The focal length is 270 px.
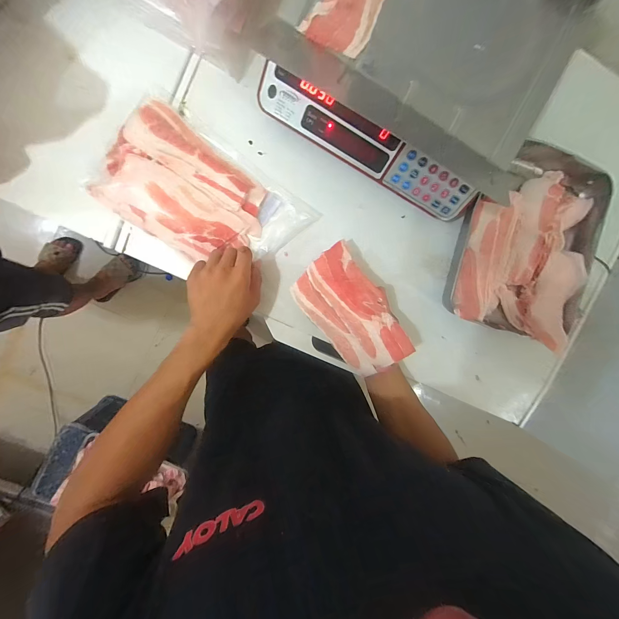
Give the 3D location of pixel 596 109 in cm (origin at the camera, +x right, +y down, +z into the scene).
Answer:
(73.1, -50.8, 69.3)

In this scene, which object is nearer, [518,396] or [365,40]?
[365,40]

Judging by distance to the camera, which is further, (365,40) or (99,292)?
(99,292)

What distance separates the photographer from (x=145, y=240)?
41.9cm

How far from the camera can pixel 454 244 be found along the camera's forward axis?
1.558ft

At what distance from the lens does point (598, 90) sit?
27.26 inches

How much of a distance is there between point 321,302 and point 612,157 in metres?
0.795

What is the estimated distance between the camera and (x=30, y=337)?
1365 mm

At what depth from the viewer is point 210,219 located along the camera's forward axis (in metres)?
0.413

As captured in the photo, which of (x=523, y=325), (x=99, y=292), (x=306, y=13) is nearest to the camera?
(x=306, y=13)

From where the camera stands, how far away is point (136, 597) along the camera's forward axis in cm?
33.7

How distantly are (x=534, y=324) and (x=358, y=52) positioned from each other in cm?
49.8

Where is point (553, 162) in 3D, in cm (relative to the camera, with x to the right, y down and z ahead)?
(43.0, -26.0, 48.1)

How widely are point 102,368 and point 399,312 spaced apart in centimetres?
181.8

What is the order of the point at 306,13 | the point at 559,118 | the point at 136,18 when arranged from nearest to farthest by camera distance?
the point at 306,13, the point at 136,18, the point at 559,118

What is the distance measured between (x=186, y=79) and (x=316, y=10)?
0.207m

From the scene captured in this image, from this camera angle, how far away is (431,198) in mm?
425

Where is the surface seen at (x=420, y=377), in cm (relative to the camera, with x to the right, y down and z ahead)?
(21.4, 13.1, 52.6)

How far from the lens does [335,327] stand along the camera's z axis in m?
0.433

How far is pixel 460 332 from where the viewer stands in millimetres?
483

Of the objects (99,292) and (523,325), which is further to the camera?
(99,292)

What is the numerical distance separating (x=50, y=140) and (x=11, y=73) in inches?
3.24

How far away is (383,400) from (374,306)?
164 mm
